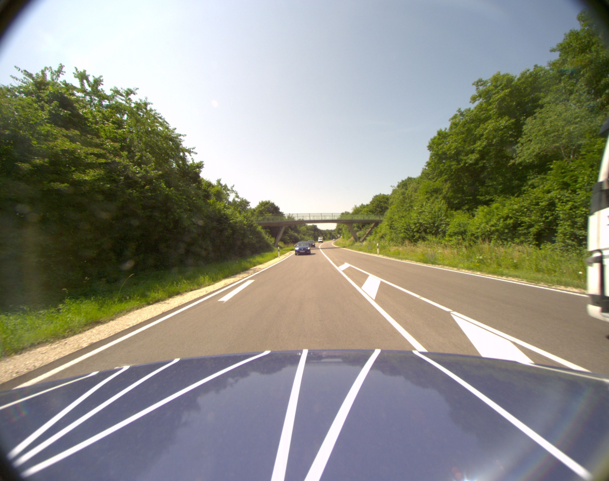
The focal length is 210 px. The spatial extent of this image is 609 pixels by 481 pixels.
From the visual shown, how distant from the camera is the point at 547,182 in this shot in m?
12.3

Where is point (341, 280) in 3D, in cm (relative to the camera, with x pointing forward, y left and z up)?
(874, -146, -152)

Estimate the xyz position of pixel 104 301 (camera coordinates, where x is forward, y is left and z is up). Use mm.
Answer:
(5761, 5413, -1575)

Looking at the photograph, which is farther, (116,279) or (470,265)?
(470,265)

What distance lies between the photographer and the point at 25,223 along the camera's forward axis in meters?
6.56

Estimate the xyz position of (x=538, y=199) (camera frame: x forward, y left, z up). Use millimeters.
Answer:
(12066, -13157, 2463)

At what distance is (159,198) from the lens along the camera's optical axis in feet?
34.3

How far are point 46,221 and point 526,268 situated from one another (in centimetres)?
1807

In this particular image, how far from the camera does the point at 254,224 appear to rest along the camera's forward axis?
32.2 meters

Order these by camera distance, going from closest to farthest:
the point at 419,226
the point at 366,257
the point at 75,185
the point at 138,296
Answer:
the point at 138,296 → the point at 75,185 → the point at 366,257 → the point at 419,226

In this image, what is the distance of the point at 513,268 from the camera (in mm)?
9496

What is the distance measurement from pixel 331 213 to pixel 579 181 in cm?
3365

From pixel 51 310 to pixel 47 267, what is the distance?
125 inches

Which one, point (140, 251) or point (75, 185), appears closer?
point (75, 185)

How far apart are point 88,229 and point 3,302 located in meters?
3.94

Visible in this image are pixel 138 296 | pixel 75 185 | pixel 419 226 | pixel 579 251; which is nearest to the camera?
pixel 138 296

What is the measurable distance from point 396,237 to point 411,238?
2.47 meters

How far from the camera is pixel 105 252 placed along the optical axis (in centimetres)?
904

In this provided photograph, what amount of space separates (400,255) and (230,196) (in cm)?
3334

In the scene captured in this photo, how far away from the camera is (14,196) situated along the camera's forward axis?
6.18 m

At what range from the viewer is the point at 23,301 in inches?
232

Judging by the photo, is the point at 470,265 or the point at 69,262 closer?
the point at 69,262

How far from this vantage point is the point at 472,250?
12.7 m
